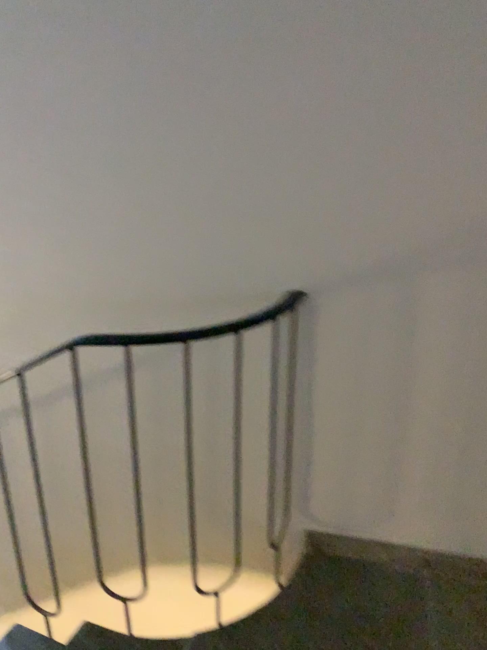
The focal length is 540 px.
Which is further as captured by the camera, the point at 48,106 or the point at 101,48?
the point at 48,106

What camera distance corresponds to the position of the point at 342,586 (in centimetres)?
168

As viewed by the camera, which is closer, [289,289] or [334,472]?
[289,289]

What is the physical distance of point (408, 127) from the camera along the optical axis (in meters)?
1.33

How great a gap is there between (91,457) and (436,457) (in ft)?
3.84

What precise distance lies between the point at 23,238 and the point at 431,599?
169 cm

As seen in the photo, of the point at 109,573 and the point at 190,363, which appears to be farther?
the point at 109,573

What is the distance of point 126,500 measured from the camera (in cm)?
204

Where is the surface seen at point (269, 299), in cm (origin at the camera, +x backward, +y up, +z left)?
(-158, 5, -8)

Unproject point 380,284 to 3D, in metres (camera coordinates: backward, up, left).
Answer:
(-1.48, 0.09, -0.38)

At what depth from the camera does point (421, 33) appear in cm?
125

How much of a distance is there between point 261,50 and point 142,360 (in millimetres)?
983

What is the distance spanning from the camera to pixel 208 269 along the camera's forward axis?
159cm

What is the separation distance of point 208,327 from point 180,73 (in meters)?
0.71

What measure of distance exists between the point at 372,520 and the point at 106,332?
1.06 m

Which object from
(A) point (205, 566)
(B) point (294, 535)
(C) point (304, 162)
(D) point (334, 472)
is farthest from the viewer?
(A) point (205, 566)

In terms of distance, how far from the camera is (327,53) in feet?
4.32

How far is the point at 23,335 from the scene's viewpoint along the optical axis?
1.83m

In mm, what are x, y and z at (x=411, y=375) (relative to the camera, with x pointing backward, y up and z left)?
(-1557, -167, -487)

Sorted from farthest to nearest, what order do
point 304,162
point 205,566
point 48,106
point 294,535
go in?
point 205,566 > point 294,535 > point 48,106 > point 304,162

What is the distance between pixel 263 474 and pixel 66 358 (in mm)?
761

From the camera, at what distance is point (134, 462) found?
1369 mm

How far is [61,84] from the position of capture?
1504 millimetres
